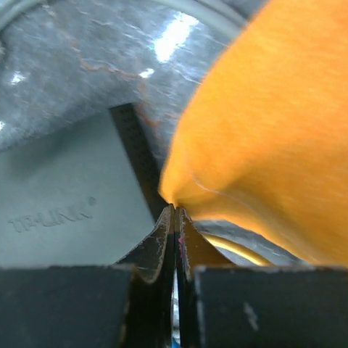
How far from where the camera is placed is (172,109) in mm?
157

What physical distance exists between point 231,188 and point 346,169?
1.99 inches

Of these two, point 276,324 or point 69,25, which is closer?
point 276,324

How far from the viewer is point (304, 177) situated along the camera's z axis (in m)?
0.126

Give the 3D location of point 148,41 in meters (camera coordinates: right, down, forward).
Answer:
(-0.013, -0.069, 0.146)

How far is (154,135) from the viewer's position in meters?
0.167

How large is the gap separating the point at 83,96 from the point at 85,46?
0.028m

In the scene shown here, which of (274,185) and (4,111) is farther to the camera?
(4,111)

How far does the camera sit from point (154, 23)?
14.1 centimetres

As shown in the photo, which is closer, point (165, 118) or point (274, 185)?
point (274, 185)

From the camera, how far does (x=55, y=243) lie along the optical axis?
19.3 cm

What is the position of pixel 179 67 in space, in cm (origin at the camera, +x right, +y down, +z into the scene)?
(0.3, -5.5, 14.6)

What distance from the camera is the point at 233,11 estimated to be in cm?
12.7

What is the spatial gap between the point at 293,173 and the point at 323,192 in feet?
0.053

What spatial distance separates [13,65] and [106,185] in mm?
101

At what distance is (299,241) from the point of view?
0.477ft

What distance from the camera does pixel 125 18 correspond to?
0.476 feet
